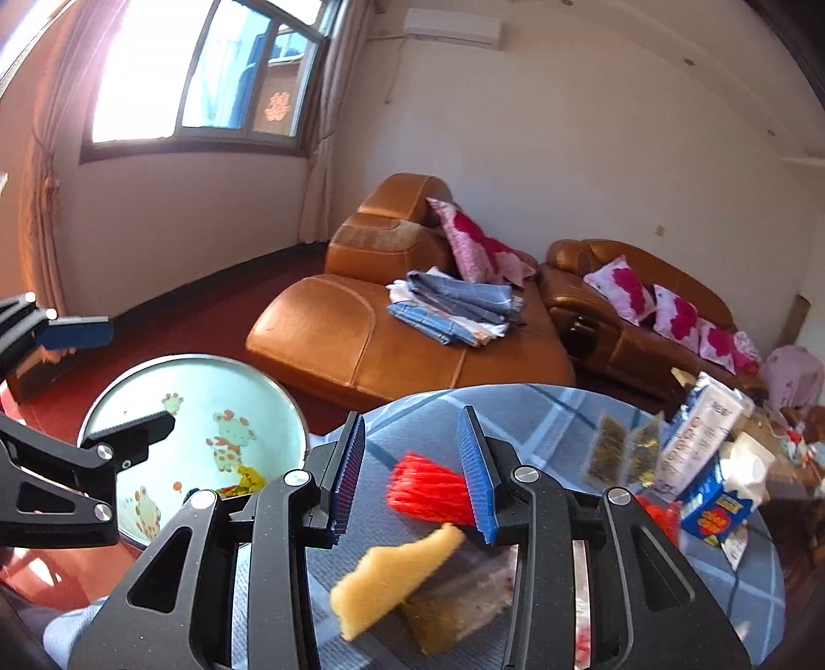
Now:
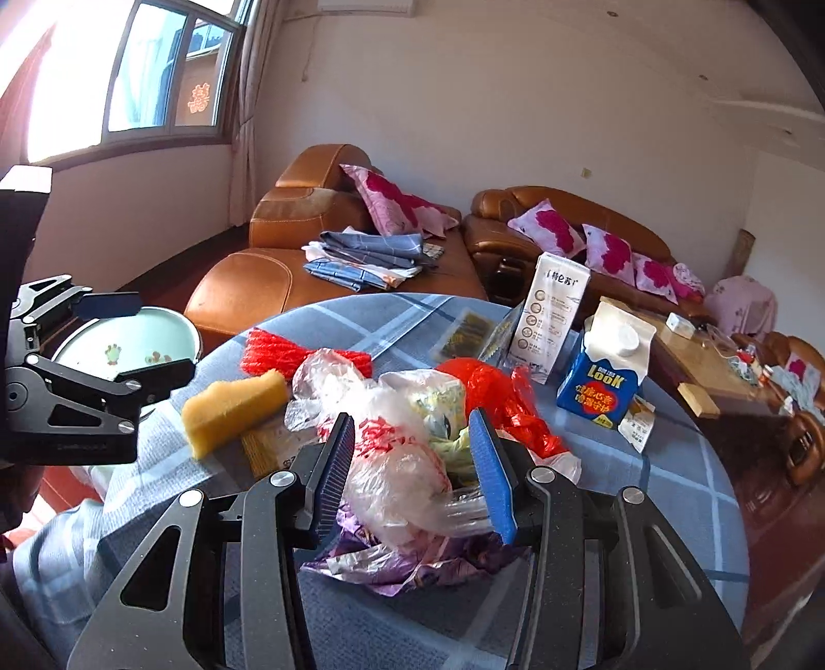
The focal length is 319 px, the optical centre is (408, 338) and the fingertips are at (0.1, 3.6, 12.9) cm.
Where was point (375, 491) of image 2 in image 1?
out of view
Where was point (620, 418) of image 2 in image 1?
[725, 537]
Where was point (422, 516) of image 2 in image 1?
out of view
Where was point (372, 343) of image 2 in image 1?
[526, 460]
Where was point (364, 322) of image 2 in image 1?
[511, 429]
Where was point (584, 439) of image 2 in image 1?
[699, 561]
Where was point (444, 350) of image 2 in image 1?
[592, 469]
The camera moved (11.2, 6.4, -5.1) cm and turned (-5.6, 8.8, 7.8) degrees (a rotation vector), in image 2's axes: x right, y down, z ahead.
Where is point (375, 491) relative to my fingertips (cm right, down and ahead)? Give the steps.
Match in image 1: out of view, so can't triangulate
Estimated depth ≈ 11.8 cm
Right of the camera ≈ -1.3 cm
Down from the camera ≈ 6.2 cm
Offset = (right, down, depth) - fingertips = (-1.3, 6.2, 11.8) - (0.1, 3.6, 12.9) = (-1.4, 2.6, -1.1) cm
If I closed now, would that point be between the fingertips? no
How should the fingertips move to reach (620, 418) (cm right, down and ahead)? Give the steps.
Match in image 1: (725, 537)
Lens distortion: too large to triangulate
Estimated depth ≈ 26.5 cm
Right of the camera ≈ 21.6 cm
Down from the camera ≈ 8.2 cm
Offset = (right, down, depth) - fingertips = (21.6, 8.2, 26.5) - (0.1, 3.6, 12.9) = (21.5, 4.6, 13.6) cm
If I closed now, would that point be between the fingertips? no
